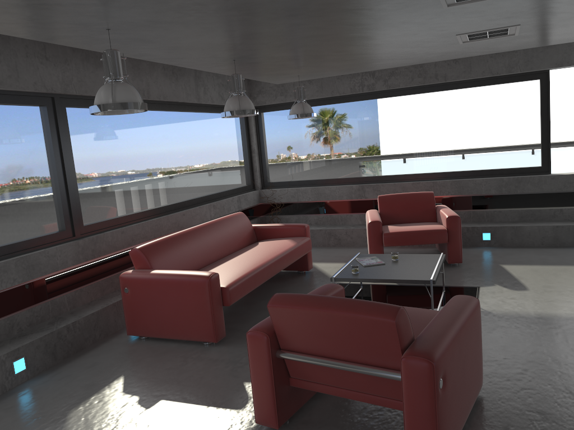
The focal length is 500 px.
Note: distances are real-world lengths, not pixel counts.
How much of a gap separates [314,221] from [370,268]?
12.0 feet

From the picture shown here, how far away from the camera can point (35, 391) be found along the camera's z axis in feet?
12.9

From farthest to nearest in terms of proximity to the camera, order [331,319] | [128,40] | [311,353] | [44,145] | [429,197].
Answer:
[429,197] → [44,145] → [128,40] → [311,353] → [331,319]

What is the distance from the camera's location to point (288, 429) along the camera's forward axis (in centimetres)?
310

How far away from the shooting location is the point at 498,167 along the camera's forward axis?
759cm

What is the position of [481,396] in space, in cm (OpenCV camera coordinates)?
(128, 120, 327)

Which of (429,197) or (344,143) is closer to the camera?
(429,197)

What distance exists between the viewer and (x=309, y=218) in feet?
28.6

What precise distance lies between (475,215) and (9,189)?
247 inches

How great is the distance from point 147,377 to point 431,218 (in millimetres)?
4582

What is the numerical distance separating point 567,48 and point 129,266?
21.2ft

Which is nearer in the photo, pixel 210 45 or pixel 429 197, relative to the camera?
pixel 210 45

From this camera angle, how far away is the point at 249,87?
8745 mm

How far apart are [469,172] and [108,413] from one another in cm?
622

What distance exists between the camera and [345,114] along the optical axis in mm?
8360

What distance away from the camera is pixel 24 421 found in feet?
11.4

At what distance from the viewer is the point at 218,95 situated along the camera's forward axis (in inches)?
306

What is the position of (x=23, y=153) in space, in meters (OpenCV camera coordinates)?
(-2.50, -0.58, 4.72)

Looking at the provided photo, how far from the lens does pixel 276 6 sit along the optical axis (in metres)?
3.22

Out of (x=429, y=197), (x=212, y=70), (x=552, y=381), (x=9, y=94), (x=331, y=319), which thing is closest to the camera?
(x=331, y=319)

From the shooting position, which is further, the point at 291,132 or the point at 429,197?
the point at 291,132

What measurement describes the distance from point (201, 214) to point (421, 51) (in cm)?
370

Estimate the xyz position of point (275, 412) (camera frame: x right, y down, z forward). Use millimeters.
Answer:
(-70, 1202, 3023)
